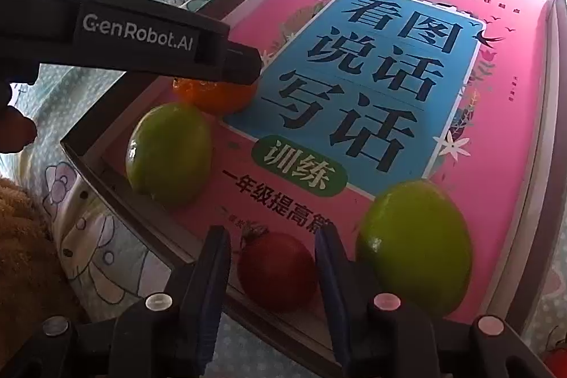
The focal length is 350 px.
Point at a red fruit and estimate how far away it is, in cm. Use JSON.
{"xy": [276, 272], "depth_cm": 10.9}
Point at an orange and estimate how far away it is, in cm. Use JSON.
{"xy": [216, 98], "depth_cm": 17.1}
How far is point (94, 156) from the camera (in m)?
0.19
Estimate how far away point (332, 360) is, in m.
0.10
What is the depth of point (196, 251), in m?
0.15
